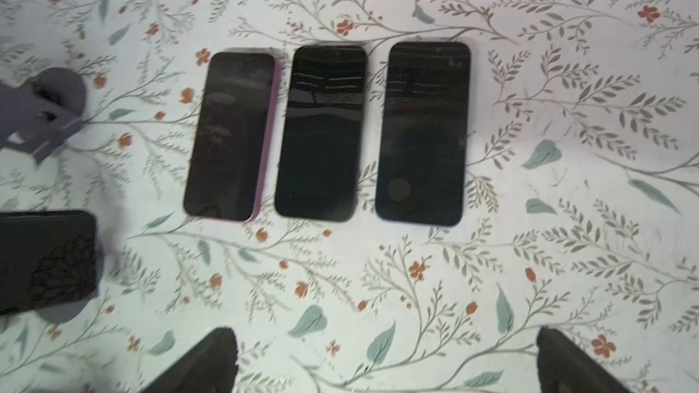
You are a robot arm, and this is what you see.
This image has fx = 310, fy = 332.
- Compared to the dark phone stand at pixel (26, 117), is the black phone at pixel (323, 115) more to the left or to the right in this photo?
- right
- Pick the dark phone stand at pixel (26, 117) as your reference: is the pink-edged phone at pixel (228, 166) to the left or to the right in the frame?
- right
